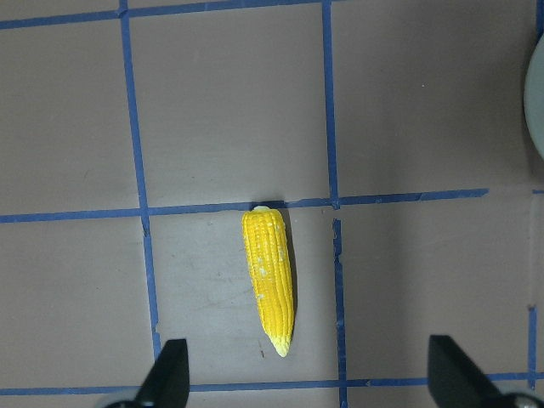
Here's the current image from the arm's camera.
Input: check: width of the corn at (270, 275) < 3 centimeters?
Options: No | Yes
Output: No
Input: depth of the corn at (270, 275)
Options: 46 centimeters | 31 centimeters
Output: 46 centimeters
